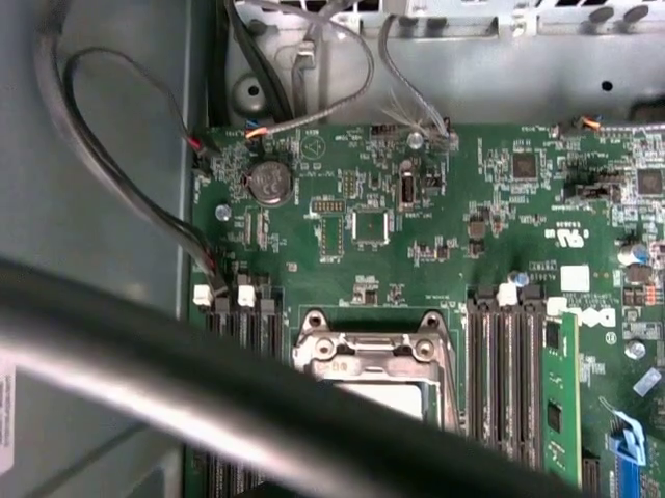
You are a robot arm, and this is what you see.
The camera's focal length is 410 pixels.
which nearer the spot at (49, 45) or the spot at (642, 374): the spot at (49, 45)
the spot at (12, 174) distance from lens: 10.1 centimetres
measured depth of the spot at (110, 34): 13.8 centimetres
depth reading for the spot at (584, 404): 18.6 centimetres
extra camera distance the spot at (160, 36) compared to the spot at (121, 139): 2.6 centimetres
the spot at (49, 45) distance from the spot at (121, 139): 4.2 centimetres
